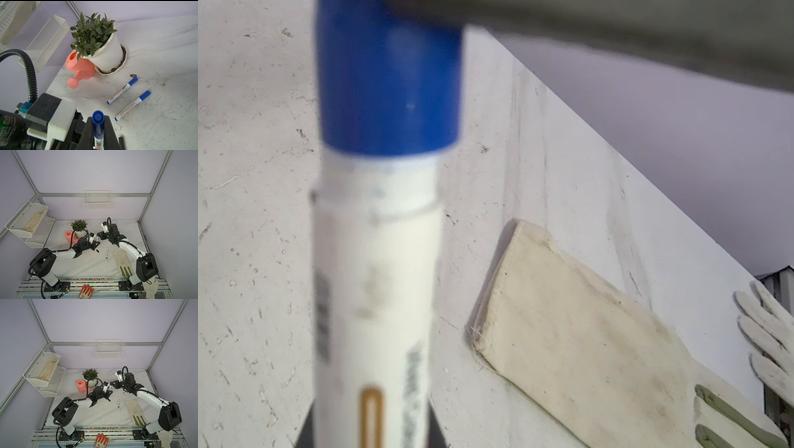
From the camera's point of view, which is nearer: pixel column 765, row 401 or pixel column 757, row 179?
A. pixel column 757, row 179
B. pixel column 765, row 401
B.
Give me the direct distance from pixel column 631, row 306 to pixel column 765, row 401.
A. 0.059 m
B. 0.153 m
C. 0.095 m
B.
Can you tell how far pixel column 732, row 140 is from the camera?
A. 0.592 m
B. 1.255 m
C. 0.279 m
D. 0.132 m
A.
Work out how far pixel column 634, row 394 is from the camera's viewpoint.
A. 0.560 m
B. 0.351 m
B.
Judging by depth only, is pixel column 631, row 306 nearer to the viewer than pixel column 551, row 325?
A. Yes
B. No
B.
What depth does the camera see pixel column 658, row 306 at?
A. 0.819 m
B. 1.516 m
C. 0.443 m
C.
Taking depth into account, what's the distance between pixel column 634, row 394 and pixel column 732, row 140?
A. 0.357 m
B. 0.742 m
A.
